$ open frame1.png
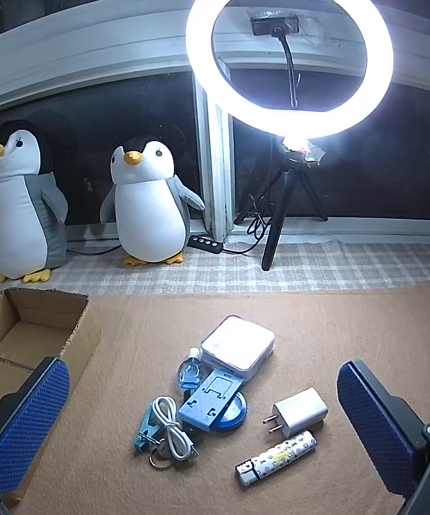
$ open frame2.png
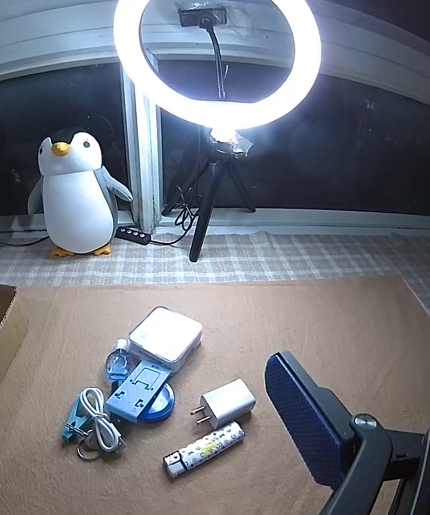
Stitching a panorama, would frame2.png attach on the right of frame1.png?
yes

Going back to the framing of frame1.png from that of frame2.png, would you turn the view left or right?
left

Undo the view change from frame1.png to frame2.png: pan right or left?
left

